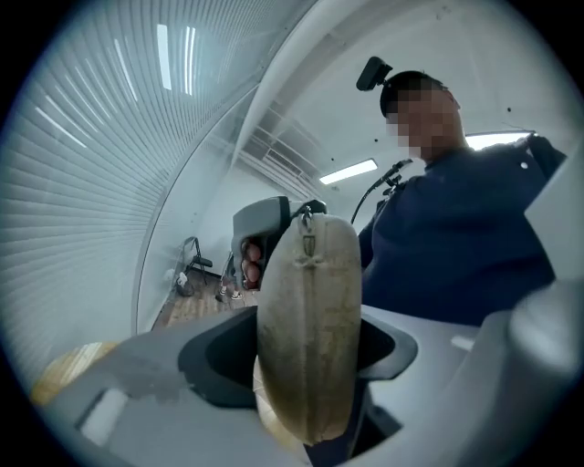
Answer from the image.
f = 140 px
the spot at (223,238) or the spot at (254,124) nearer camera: the spot at (254,124)
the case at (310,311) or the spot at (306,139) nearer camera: the case at (310,311)
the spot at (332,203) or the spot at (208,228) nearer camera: the spot at (208,228)
